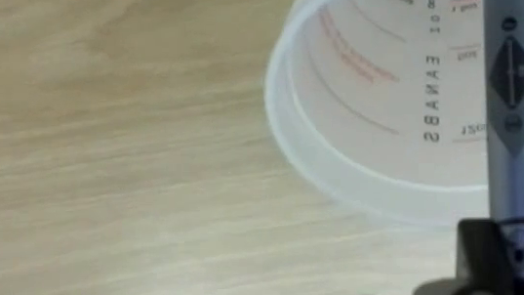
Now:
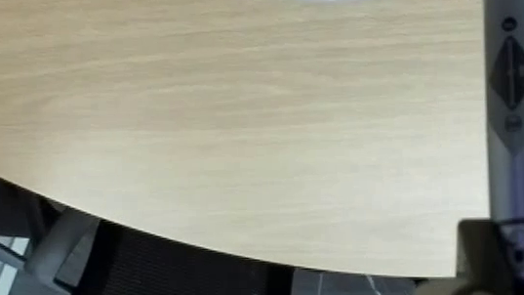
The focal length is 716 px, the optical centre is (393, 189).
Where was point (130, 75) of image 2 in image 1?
[208, 275]
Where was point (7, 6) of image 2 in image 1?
[72, 218]
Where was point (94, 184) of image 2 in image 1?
out of view
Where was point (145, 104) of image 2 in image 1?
out of view
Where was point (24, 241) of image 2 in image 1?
out of view
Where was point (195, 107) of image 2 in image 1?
out of view
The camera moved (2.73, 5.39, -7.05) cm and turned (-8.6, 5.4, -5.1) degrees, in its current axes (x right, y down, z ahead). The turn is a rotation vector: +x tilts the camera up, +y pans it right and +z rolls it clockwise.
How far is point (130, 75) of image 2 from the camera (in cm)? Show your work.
In image 1: (208, 275)
Lens distortion: small
Corrected for the turn = (208, 275) rotated by (8.6, -5.4, 5.1) degrees = (133, 148)
Parallax in y = 148 - 75 = 73 px
Pixels from centre = 148 - 189 = -41 px
Depth = (focal length × move down - pixels from centre × move ahead) / parallax = (716 × 5.39 - (-41) × (-7.05)) / 73 = (3859.24 - 289.05) / 73 = 3570.19 / 73 = 48.9 cm
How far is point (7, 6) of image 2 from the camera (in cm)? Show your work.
In image 1: (72, 218)
Lens distortion: small
Corrected for the turn = (72, 218) rotated by (8.6, -5.4, 5.1) degrees = (-13, 75)
Parallax in y = 75 - 6 = 69 px
Pixels from centre = 75 - 189 = -114 px
Depth = (focal length × move down - pixels from centre × move ahead) / parallax = (716 × 5.39 - (-114) × (-7.05)) / 69 = (3859.24 - 803.7) / 69 = 3055.54 / 69 = 44.3 cm
